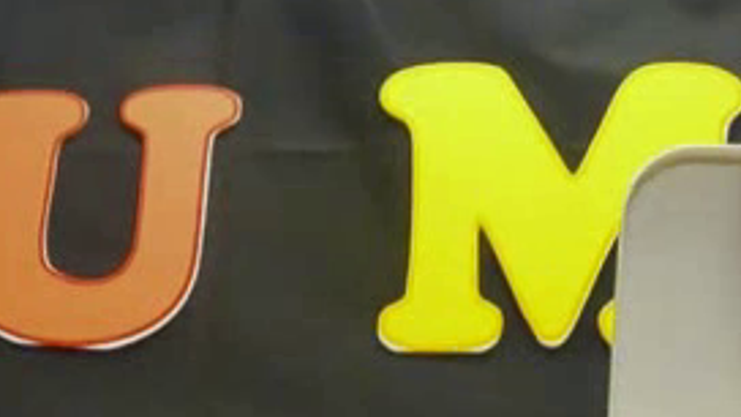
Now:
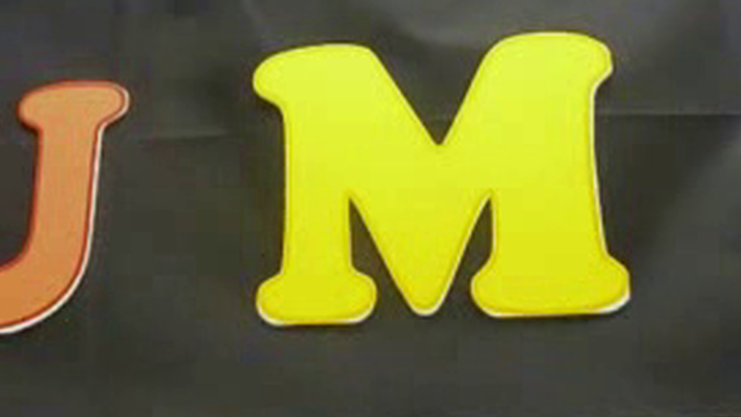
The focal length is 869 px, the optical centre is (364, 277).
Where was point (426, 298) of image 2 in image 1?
[554, 330]
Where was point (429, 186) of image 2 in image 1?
[560, 215]
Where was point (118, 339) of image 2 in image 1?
[227, 360]
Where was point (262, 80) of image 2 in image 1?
[389, 95]
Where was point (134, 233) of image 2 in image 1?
[245, 248]
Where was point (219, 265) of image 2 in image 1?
[337, 287]
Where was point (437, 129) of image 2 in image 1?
[570, 156]
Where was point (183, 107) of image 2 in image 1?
[299, 118]
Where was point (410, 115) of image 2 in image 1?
[543, 140]
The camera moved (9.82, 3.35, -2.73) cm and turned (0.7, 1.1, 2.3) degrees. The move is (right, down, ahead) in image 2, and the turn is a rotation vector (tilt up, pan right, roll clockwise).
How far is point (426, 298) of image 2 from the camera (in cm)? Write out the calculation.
Same point in image 1: (554, 330)
Lens distortion: too large to triangulate
Estimated depth ≈ 77.3 cm
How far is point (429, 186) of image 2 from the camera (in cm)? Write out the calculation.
Same point in image 1: (560, 215)
Lens distortion: too large to triangulate
Estimated depth ≈ 78.4 cm
